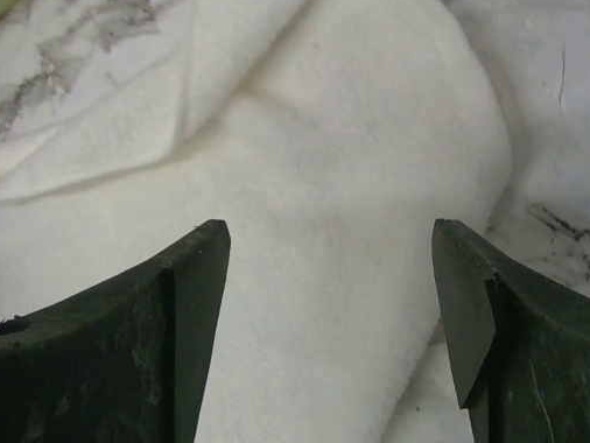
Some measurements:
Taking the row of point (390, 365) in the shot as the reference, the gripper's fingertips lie above it.
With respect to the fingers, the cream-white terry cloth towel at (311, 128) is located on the left.
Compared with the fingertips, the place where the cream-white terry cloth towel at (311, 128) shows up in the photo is higher.
